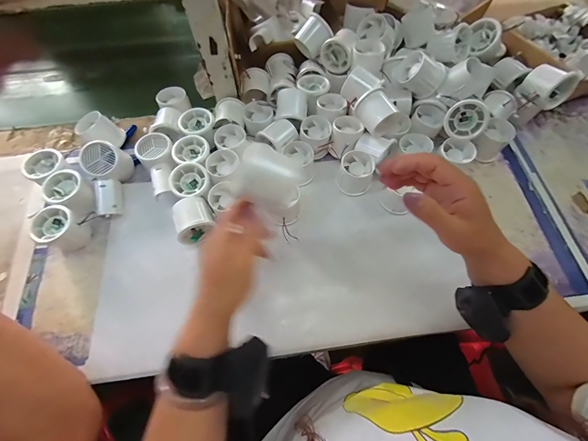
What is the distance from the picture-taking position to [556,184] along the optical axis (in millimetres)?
468

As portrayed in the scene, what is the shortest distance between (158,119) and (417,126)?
433mm

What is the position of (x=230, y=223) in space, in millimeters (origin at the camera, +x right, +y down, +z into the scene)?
(-63, 3, 283)

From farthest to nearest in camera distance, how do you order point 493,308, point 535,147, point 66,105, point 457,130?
point 66,105
point 535,147
point 457,130
point 493,308

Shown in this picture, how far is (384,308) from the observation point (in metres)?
0.409

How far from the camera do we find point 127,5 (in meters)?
0.714

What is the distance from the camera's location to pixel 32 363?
0.314m

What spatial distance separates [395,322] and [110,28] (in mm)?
971

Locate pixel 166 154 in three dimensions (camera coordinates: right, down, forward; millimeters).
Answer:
(-203, -105, 454)

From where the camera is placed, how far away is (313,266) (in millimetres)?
430

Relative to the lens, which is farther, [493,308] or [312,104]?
[312,104]

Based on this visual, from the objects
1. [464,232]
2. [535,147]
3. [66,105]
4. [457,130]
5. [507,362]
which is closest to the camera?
[464,232]

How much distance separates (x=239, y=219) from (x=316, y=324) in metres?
0.194

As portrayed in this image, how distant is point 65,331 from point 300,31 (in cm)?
59.4

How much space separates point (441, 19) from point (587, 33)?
0.911ft

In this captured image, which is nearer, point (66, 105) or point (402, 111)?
point (402, 111)

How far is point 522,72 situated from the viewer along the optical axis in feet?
1.610

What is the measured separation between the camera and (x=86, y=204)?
0.446 meters

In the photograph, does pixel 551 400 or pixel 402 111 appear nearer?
pixel 551 400

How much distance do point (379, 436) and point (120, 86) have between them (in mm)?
815

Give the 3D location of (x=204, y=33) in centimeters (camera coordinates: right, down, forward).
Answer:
(-12.4, -26.0, 39.6)

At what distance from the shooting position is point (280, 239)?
17.10 inches

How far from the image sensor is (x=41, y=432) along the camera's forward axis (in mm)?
291
